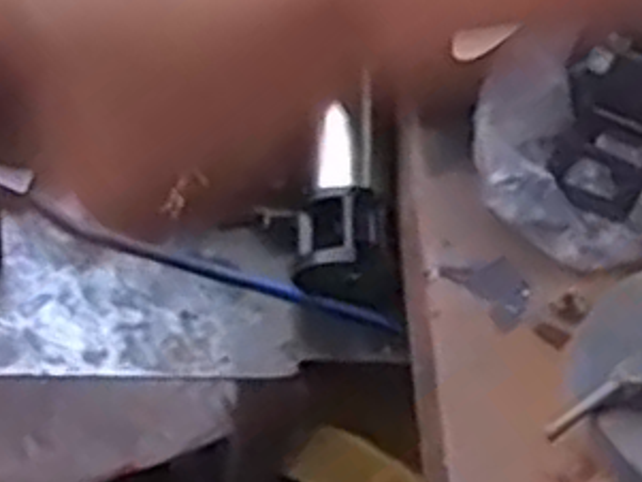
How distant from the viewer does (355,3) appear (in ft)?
0.755

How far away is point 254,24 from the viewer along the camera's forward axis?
23.3cm

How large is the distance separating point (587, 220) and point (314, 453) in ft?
1.474

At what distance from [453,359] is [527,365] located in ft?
0.139

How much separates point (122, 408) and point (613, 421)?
22.57 inches

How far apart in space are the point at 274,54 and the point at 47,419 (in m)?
0.954

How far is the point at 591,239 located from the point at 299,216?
0.632 feet

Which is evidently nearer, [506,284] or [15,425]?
[506,284]

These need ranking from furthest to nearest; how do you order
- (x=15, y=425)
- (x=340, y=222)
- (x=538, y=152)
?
1. (x=15, y=425)
2. (x=340, y=222)
3. (x=538, y=152)

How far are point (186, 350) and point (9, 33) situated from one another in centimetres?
63.8

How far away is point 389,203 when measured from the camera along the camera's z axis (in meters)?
0.857

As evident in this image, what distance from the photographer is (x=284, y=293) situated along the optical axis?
0.893 metres

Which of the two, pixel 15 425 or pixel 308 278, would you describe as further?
pixel 15 425

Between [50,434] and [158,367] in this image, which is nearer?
[158,367]

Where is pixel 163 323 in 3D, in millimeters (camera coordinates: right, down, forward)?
(-109, 57, 861)

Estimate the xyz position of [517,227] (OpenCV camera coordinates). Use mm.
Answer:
(121, -9, 792)

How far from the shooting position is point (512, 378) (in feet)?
2.411

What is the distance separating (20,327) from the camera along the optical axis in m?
0.832

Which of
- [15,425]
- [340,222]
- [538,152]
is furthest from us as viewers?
[15,425]

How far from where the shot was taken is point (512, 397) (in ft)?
2.385

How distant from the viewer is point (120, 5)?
0.228 m

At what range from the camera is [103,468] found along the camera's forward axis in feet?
3.850

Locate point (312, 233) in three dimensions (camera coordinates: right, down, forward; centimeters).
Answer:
(-0.6, -0.5, 85.7)
